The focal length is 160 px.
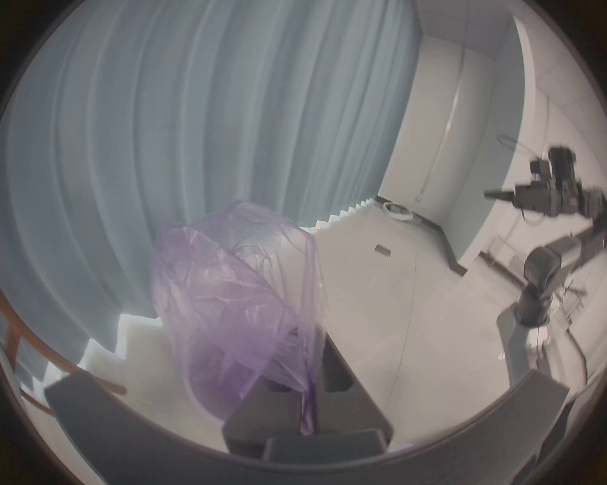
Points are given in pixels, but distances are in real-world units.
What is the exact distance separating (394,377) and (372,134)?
1462 millimetres

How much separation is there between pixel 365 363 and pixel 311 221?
2.704 ft

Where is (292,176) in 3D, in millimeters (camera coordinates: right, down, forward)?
(-48, -298, 704)

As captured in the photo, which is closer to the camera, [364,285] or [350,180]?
[364,285]

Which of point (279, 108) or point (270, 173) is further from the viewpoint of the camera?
point (270, 173)

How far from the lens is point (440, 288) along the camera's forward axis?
0.869 meters

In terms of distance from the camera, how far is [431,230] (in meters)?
1.752

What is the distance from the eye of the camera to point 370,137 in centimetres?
105.3

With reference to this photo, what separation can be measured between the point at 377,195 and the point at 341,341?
6.408 ft

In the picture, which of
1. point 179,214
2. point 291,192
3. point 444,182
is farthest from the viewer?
point 444,182

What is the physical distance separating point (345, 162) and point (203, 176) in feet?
2.834

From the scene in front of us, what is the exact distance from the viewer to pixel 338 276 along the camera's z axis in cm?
79.4

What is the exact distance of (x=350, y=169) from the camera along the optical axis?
42.29 inches

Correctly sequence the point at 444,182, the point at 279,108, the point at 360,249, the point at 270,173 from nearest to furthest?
the point at 279,108 < the point at 270,173 < the point at 360,249 < the point at 444,182

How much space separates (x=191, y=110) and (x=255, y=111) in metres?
0.197

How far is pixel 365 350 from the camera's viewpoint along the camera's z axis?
1.639 ft

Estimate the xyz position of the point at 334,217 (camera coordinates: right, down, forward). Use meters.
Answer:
(0.258, -0.209, 1.330)

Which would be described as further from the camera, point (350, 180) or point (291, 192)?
point (350, 180)

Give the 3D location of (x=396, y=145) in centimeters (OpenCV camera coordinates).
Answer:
(113.6, -117.9, 163.7)

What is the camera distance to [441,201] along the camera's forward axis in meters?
1.688

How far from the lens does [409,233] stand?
1478 millimetres

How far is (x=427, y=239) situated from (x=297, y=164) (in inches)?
62.56

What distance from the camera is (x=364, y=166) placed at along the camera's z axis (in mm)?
1227
